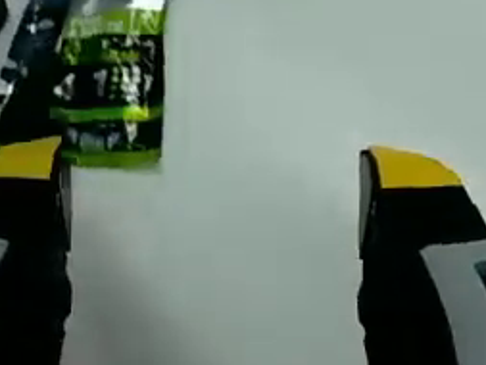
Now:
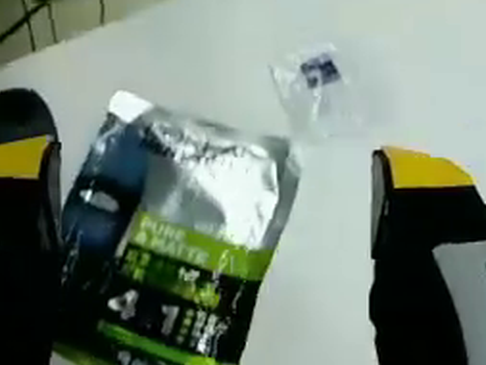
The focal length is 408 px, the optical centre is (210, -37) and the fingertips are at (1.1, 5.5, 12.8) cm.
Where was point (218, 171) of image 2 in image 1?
out of view
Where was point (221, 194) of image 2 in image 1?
out of view
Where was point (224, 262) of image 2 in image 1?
[134, 24]
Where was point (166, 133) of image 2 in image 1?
out of view
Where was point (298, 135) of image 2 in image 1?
out of view
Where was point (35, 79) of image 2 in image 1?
out of view
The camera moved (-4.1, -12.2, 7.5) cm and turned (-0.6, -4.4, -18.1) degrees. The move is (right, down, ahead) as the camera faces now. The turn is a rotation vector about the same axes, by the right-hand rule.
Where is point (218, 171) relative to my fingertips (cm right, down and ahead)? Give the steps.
Match in image 1: out of view, so can't triangulate
Depth: about 19.8 cm
Right of the camera: about 0.4 cm
Down from the camera: about 11.2 cm
Offset = (right, down, depth) - fingertips = (0.4, 11.2, 19.8) - (1.1, 5.5, 12.8) = (-0.7, 5.7, 7.0) cm
Would the fingertips close on that exact spot? no
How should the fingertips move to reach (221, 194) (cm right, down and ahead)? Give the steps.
Match in image 1: out of view, so can't triangulate
Depth: about 18.7 cm
Right of the camera: about 0.6 cm
Down from the camera: about 12.0 cm
Offset = (right, down, depth) - fingertips = (0.6, 12.0, 18.7) - (1.1, 5.5, 12.8) = (-0.5, 6.5, 5.9) cm
Would the fingertips close on that exact spot? no
